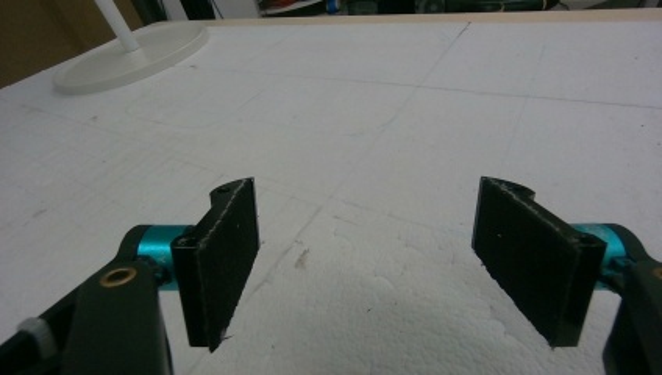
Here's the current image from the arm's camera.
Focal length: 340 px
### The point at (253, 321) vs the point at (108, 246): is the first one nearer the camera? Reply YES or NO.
YES.

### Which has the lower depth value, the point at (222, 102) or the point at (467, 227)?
point at (467, 227)

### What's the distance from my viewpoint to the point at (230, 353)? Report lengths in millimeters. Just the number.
129

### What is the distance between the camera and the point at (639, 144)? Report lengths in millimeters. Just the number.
168

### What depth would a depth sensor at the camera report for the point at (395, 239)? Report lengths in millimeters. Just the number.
154

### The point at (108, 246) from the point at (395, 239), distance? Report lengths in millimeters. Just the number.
159

